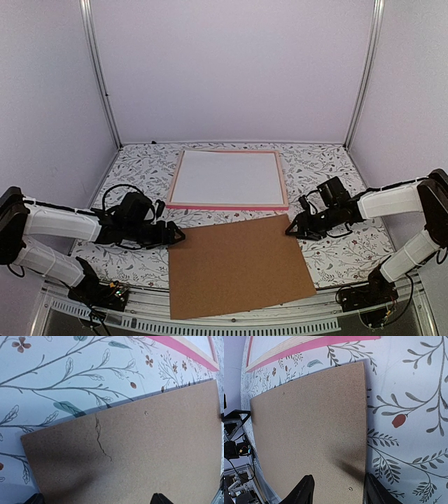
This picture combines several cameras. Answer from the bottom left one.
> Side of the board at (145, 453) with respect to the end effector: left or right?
Right, I think.
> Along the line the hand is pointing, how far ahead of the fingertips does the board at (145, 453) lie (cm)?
Still 5.7 centimeters.
